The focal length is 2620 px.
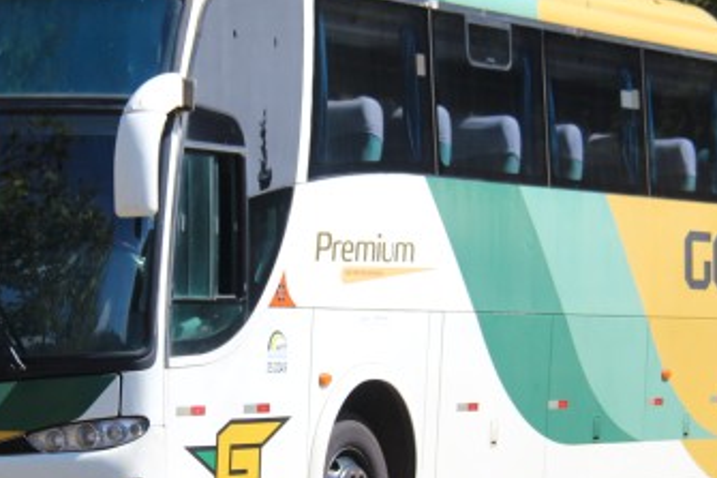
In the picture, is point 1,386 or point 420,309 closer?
point 1,386

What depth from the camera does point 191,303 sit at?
40.0ft

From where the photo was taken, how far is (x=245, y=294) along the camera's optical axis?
12.6 meters

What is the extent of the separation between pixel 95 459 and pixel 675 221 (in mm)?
6196

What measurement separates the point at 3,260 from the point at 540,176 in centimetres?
430

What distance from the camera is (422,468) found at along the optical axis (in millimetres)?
14116

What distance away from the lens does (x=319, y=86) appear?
13.2 metres

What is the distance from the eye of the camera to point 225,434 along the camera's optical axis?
12.4 metres

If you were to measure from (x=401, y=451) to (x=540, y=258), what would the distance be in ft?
6.06

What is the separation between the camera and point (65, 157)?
12058mm

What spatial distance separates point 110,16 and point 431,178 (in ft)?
8.19

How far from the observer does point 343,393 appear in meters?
13.3

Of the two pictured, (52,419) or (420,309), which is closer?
(52,419)

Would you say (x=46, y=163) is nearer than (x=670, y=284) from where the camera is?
Yes

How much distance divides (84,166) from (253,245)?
104 centimetres

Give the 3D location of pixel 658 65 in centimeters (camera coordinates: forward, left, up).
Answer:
(1680, -191, 111)

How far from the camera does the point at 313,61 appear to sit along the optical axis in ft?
43.2

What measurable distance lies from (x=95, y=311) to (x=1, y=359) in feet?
1.57

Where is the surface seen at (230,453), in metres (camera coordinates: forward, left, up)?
(12.39, 0.61, -1.01)

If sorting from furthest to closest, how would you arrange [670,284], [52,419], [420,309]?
1. [670,284]
2. [420,309]
3. [52,419]

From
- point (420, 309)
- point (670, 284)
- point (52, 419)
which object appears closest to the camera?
point (52, 419)

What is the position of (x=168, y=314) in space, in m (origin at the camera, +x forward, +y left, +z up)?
(11.94, 0.87, -0.34)

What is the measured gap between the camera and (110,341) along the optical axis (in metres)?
11.8
